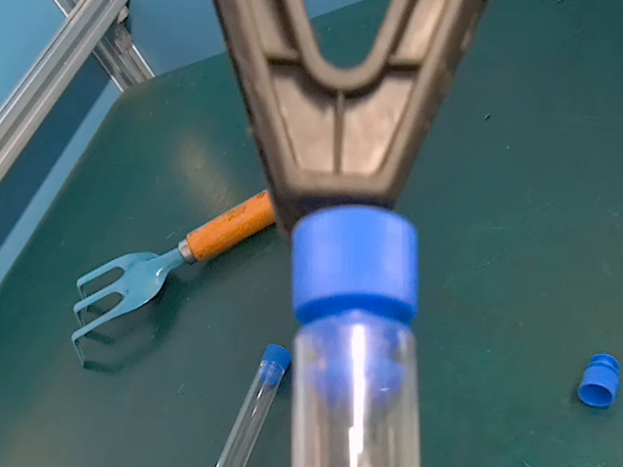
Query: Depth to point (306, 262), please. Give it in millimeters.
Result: It's 74 millimeters away.
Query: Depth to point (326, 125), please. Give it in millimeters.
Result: It's 81 millimeters away.
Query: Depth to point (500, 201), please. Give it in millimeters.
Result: It's 367 millimeters away.
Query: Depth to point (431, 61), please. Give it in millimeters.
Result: It's 82 millimeters away.
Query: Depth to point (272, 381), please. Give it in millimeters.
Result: It's 347 millimeters away.
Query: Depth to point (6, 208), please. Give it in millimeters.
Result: It's 617 millimeters away.
